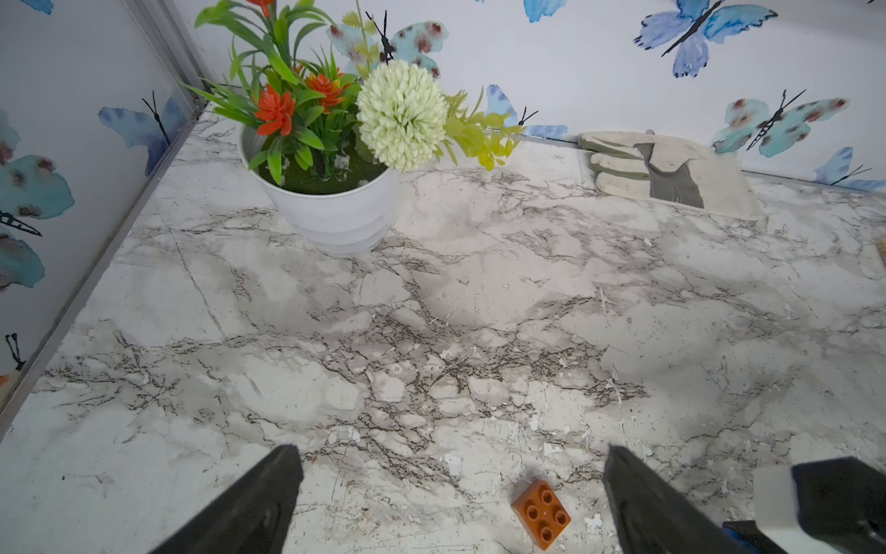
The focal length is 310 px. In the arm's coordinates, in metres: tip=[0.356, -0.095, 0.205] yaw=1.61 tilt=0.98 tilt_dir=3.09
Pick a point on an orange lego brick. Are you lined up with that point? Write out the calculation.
Orange lego brick: at (540, 510)
Where the gripper would land if it went straight down: (414, 462)
Error right in the image ≈ 0.098 m
Error up in the image ≈ -0.031 m
Image right, in the arm's axes = (cos(yaw), sin(yaw)) = (cos(1.61), sin(1.61)) = (-0.039, 0.999)
Image up, in the arm's axes = (-sin(yaw), cos(yaw)) = (-0.999, -0.039)
Move = error right * image right + error up * image up = 0.098 * (-0.039, 0.999) + (-0.031) * (-0.999, -0.039) = (0.027, 0.099) m
Goal = tip + move = (0.356, -0.095) + (0.027, 0.099) = (0.383, 0.004) m
Length of the move = sqrt(0.027^2 + 0.099^2) = 0.103 m
Lined up (within 0.02 m)? 0.103 >= 0.02, so no
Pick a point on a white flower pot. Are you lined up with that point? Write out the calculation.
White flower pot: at (343, 222)
Where the gripper would land if it went straight down: (414, 462)
Error right in the image ≈ -0.073 m
Error up in the image ≈ 0.164 m
Image right, in the arm's axes = (cos(yaw), sin(yaw)) = (cos(1.61), sin(1.61)) = (-0.039, 0.999)
Image up, in the arm's axes = (-sin(yaw), cos(yaw)) = (-0.999, -0.039)
Move = error right * image right + error up * image up = -0.073 * (-0.039, 0.999) + 0.164 * (-0.999, -0.039) = (-0.161, -0.079) m
Goal = tip + move = (0.356, -0.095) + (-0.161, -0.079) = (0.195, -0.174) m
Length of the move = sqrt((-0.161)^2 + (-0.079)^2) = 0.179 m
Lined up (within 0.02 m)? 0.179 >= 0.02, so no
